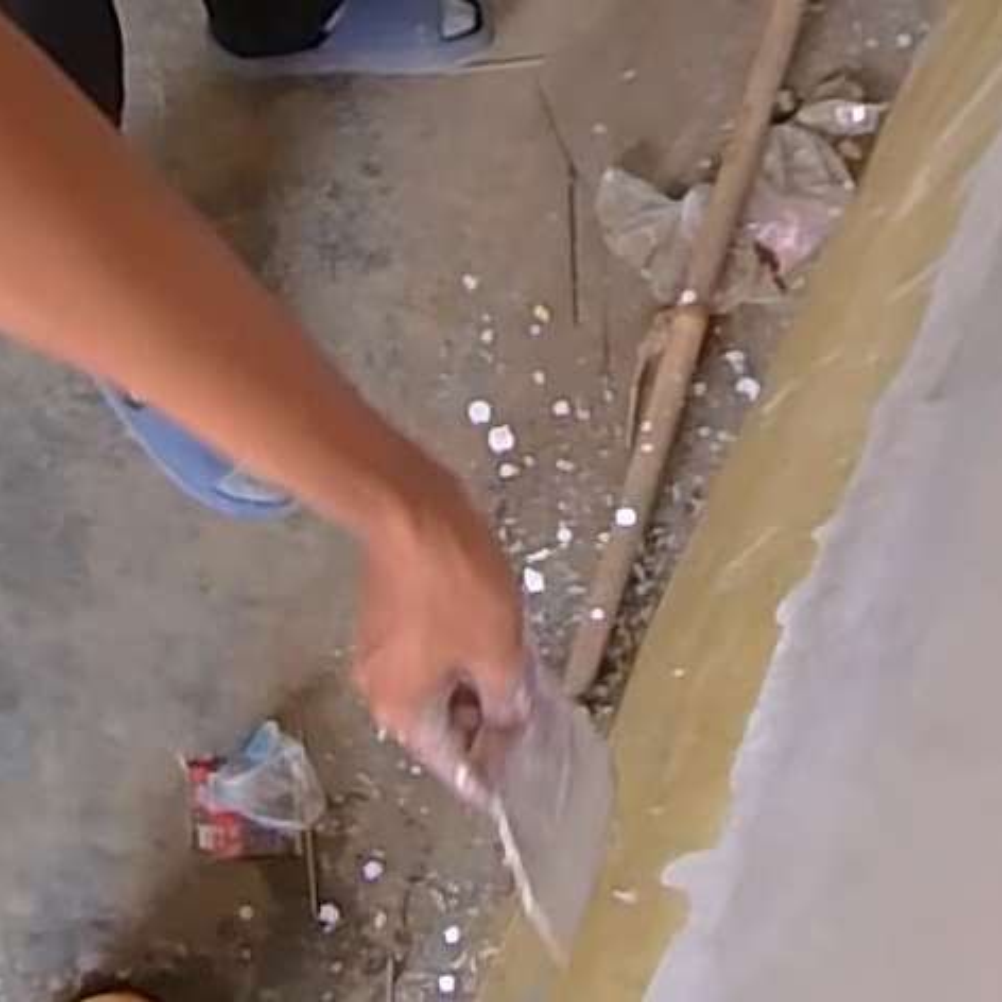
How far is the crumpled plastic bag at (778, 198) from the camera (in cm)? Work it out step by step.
Edges: (596, 219), (888, 103)
True size ≈ 31.4 cm
Apparent size = √((888 - 596)² + (219 - 103)²) = 314 px
Focal length ≈ 1320 px
Depth = focal length × true size / apparent size = 1320 × 31.4 / 314 = 132.0 cm
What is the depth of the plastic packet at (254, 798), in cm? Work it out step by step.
Edges: (189, 789), (324, 789)
True size ≈ 12.3 cm
Apparent size = 324 - 189 = 135 px
Depth = focal length × true size / apparent size = 1320 × 12.3 / 135 = 120.3 cm
